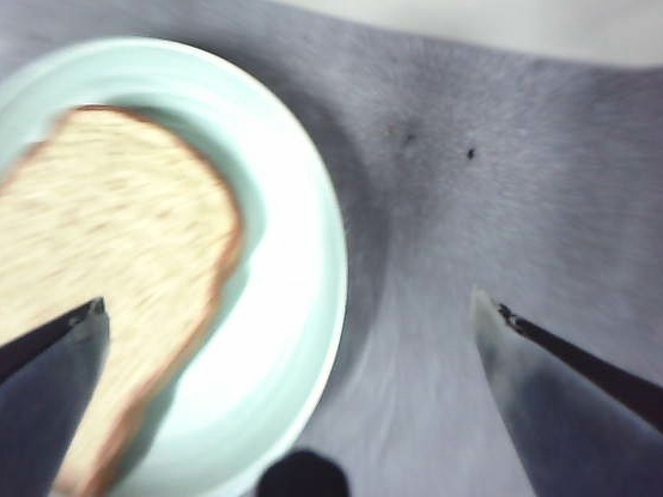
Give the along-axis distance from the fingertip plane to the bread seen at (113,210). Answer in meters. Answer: 0.095 m in the pointing direction.
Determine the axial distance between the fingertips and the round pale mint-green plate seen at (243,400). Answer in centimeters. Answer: Still 6.5 cm.
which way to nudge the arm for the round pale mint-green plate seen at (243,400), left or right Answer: Left, judging by the image.
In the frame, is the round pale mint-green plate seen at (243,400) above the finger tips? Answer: No.
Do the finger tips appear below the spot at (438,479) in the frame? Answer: No.
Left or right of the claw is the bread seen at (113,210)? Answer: For the bread seen at (113,210), it's left.
